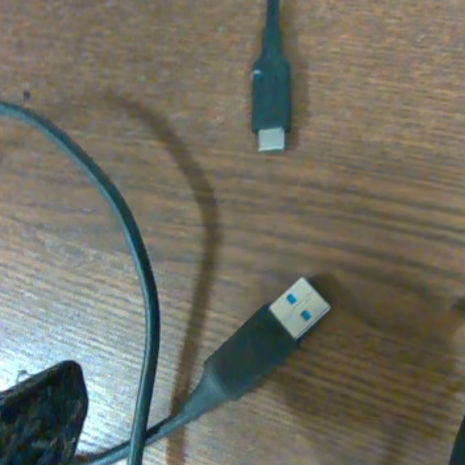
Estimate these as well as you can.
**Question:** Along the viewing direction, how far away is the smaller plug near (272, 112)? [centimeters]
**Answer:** 14.0 centimeters.

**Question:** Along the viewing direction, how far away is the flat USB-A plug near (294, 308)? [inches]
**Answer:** 5.0 inches.

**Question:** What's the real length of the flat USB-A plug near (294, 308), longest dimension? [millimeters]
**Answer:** 61 millimeters.

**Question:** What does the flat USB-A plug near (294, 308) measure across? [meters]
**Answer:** 0.015 meters.

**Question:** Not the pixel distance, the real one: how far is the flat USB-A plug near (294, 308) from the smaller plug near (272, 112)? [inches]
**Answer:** 2.5 inches.

